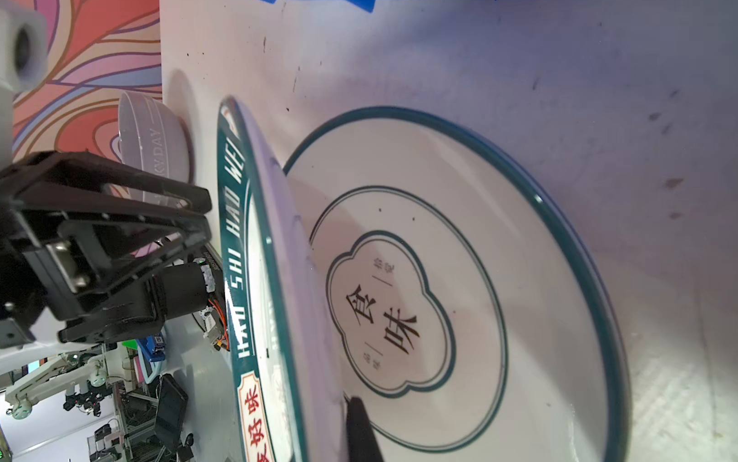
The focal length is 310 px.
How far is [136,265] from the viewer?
16.1cm

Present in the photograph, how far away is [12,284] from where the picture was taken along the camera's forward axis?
5.12 inches

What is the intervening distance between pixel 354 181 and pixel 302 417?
12.1 cm

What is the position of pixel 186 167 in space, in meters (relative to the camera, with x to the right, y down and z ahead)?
(-0.251, -0.080, 0.395)

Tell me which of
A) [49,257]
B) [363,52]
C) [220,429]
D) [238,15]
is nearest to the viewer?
[49,257]

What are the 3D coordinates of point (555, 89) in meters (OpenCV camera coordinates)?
(0.066, -0.047, 0.120)

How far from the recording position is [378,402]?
17.8 centimetres

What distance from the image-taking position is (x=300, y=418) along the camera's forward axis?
59mm

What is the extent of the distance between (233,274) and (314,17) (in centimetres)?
16.5

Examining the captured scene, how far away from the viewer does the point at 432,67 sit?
0.15 metres

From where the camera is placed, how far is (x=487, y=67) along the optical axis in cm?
13.4

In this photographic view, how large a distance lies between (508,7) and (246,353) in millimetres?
203

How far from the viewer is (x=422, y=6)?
15.0cm

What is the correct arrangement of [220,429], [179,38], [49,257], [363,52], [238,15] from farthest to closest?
1. [220,429]
2. [179,38]
3. [238,15]
4. [363,52]
5. [49,257]

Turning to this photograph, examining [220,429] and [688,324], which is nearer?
[688,324]

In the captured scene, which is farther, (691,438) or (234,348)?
(234,348)

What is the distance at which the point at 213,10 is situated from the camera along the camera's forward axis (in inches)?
12.10

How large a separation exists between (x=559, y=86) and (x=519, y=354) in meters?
0.09

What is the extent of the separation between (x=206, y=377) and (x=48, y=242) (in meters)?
0.43

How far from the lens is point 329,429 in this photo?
2.44 inches

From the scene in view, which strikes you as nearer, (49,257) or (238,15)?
(49,257)

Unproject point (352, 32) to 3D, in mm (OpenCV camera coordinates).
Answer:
(-11, -109, 182)

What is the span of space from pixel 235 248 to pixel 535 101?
0.15 m
